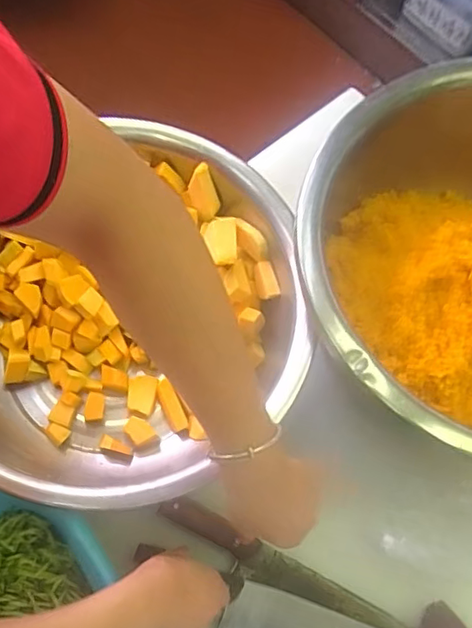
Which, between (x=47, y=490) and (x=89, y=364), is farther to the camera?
(x=89, y=364)

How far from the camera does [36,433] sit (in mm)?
575

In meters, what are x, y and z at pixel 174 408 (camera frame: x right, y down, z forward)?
(-0.077, 0.117, 0.610)

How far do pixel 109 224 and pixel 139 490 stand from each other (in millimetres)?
251

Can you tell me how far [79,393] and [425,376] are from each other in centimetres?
38.9

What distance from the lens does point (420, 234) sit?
654 millimetres

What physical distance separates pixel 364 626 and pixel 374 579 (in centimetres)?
5.2

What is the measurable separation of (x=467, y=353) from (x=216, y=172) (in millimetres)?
333

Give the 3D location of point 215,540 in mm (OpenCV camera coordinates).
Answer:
(-23, 259, 550)

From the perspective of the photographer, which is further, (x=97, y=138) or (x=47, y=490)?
(x=47, y=490)

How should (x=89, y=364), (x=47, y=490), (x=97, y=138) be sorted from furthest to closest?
(x=89, y=364) > (x=47, y=490) > (x=97, y=138)

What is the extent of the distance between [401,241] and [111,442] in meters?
0.407

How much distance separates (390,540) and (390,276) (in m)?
0.289

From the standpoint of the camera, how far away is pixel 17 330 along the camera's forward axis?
61.0 centimetres

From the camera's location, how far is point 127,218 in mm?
324

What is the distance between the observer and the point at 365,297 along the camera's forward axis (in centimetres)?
64.1

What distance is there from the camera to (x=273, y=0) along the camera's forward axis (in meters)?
2.152

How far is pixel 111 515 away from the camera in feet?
1.706

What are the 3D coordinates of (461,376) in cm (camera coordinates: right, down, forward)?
(22.5, 7.4, 57.6)

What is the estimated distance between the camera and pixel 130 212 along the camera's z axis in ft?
1.065

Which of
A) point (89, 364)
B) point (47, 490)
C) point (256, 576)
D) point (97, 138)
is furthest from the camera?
point (89, 364)

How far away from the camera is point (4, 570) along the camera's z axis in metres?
0.464

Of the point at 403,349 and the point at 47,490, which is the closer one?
the point at 47,490
